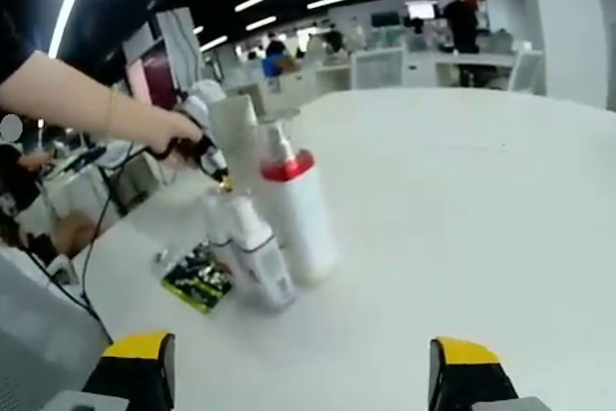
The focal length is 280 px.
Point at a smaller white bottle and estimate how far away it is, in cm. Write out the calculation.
Pixel: (253, 240)
Opposite edges: (238, 261), (278, 245)
Size in the image = sqrt((278 - 238)^2 + (261 - 245)^2) = 43 px
True size ≈ 3.5 cm
Depth = focal length * true size / size in the image = 280 * 3.5 / 43 = 22.8 cm
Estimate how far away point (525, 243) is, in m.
0.22
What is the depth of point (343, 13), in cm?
414.6
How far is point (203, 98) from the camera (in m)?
0.41
